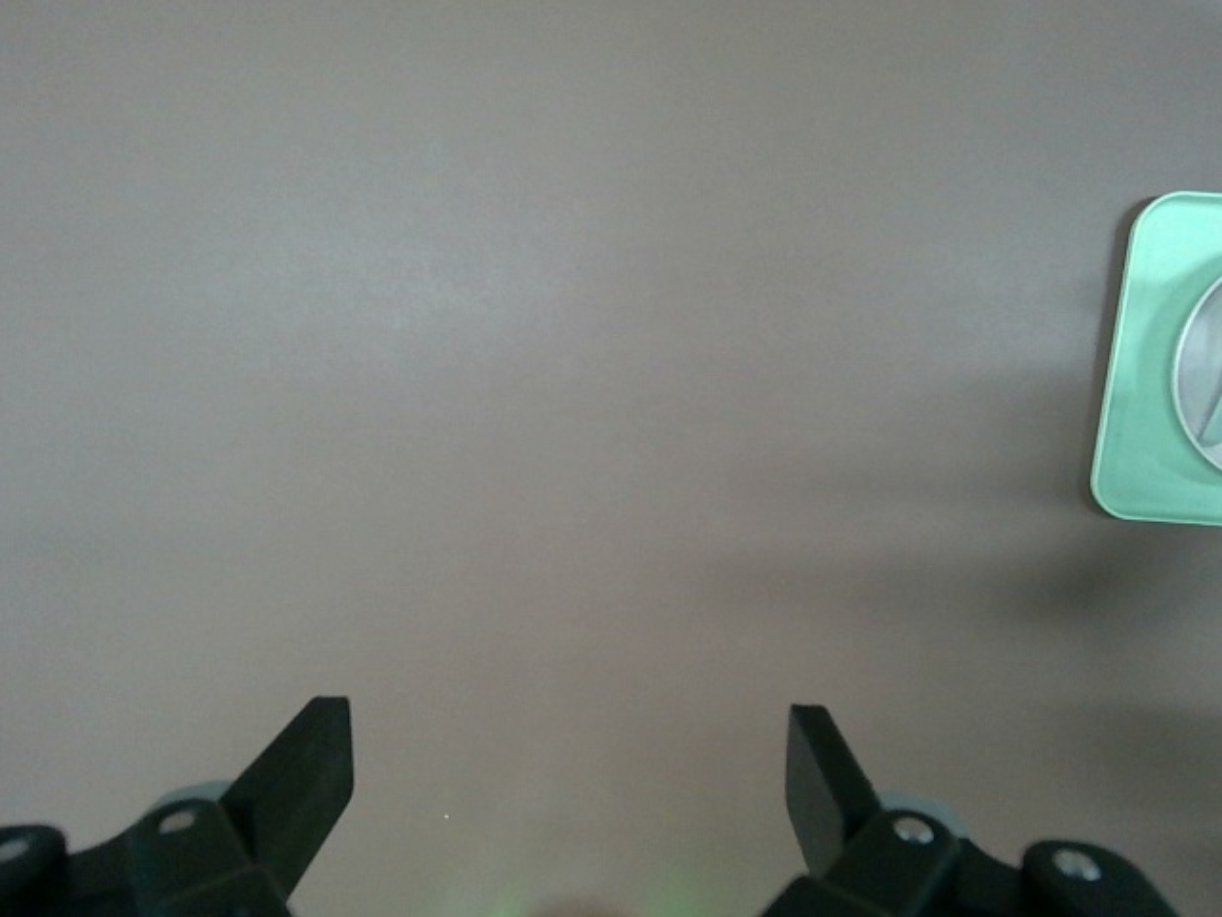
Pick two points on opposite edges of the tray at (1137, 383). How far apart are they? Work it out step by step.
Real size: about 26.4 cm
Edges: (1155, 199), (1155, 522)
Apparent size = 522 - 199 = 323 px
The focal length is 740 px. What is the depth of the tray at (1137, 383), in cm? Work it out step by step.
Depth = focal length * real size / apparent size = 740 * 26.4 / 323 = 60.5 cm
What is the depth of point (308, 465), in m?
0.638
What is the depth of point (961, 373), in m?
0.615
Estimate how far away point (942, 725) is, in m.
0.651
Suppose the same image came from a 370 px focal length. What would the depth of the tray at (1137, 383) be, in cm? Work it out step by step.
Depth = focal length * real size / apparent size = 370 * 26.4 / 323 = 30.2 cm
